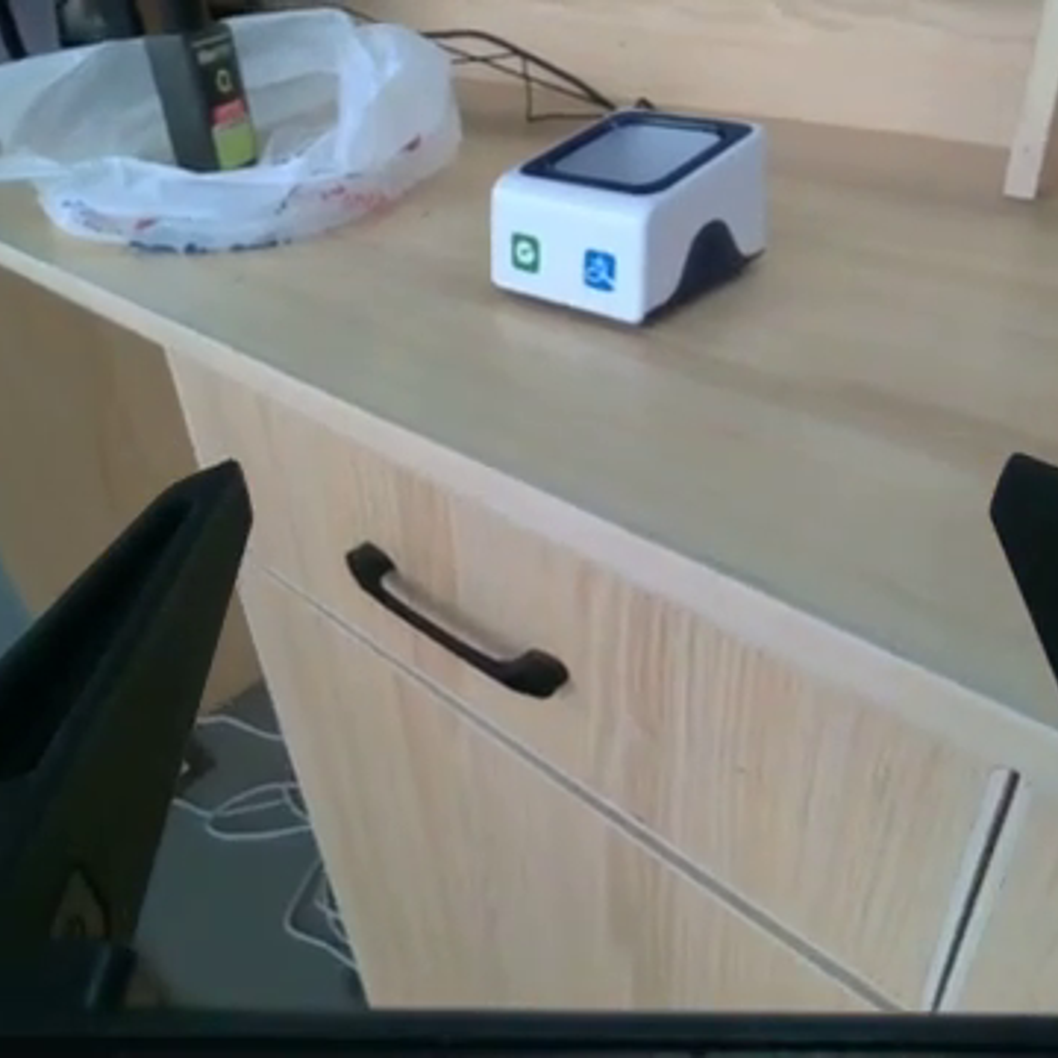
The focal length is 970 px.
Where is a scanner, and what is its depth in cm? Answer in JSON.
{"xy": [621, 216], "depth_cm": 41.8}
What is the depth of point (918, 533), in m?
0.302
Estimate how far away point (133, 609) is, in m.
0.092
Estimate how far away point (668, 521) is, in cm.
31.5
